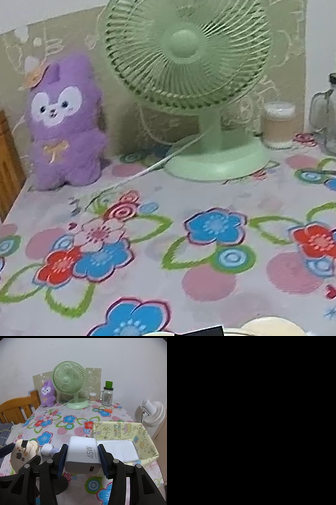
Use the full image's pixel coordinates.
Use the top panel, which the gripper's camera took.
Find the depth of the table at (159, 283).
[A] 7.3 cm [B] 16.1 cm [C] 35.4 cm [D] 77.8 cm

[C] 35.4 cm

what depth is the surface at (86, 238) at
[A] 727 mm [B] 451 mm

[B] 451 mm

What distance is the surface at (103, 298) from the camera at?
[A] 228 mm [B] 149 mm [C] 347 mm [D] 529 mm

[C] 347 mm

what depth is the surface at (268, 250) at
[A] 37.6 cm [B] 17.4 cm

[A] 37.6 cm

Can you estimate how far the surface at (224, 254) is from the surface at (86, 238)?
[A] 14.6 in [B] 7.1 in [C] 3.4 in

[B] 7.1 in

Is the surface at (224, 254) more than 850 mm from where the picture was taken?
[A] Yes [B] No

[B] No

